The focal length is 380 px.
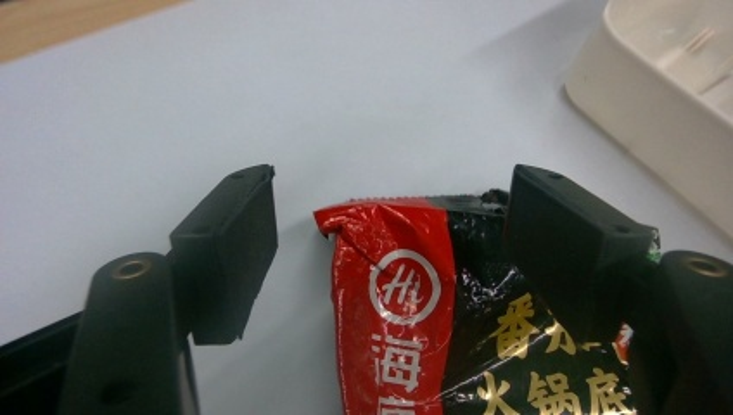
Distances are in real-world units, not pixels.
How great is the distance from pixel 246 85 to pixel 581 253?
0.185 m

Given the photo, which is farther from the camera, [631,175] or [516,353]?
[631,175]

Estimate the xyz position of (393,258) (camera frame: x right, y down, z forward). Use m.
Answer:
(0.010, 0.018, 0.136)

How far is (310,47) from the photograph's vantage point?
0.741 ft

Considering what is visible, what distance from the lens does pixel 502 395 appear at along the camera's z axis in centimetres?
13.1

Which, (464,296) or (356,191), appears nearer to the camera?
(464,296)

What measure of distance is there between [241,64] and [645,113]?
0.716 feet

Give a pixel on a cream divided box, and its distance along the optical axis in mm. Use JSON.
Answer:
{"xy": [657, 95], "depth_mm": 182}

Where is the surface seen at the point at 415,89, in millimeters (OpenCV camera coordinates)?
(29, -70, 222)

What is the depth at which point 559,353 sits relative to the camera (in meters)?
0.140

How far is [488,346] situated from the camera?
13.5 cm

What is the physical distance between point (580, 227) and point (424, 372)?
75mm

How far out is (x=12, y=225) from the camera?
0.154 meters

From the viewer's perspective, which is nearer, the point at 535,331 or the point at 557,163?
the point at 535,331

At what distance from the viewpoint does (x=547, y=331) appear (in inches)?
5.61

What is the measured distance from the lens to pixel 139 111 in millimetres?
188

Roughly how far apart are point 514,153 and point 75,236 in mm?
216

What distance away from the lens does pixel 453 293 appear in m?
0.135
